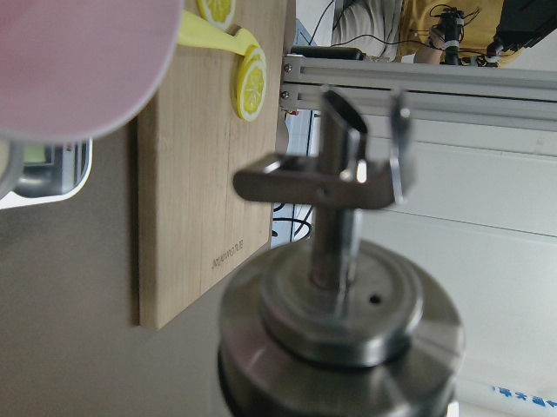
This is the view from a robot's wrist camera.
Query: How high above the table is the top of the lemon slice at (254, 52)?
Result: It reaches 0.9 inches.
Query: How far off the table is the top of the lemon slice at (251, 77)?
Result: It reaches 0.9 inches.
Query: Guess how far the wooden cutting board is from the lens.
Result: Depth: 13.3 inches.
